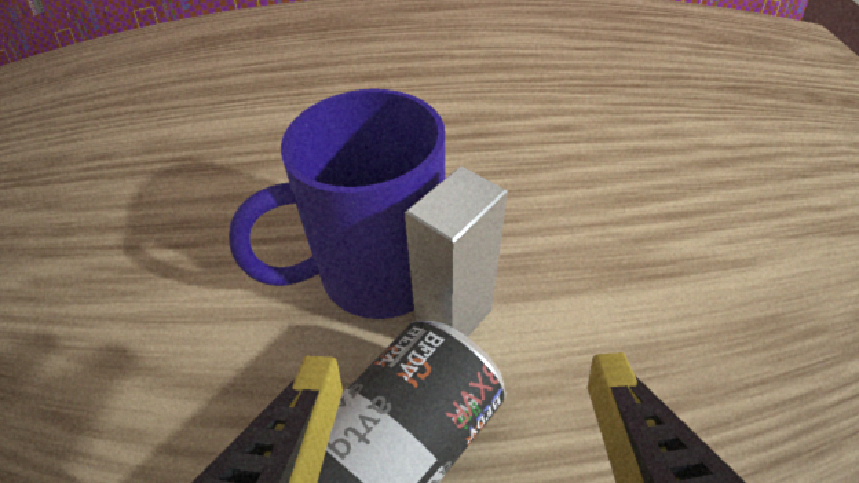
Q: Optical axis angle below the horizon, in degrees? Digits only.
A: 50
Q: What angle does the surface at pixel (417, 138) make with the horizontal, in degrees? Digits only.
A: 90
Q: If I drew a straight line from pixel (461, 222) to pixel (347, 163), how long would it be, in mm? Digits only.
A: 104
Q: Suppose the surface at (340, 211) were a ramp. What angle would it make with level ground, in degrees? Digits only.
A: 90
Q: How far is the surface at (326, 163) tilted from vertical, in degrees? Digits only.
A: 0
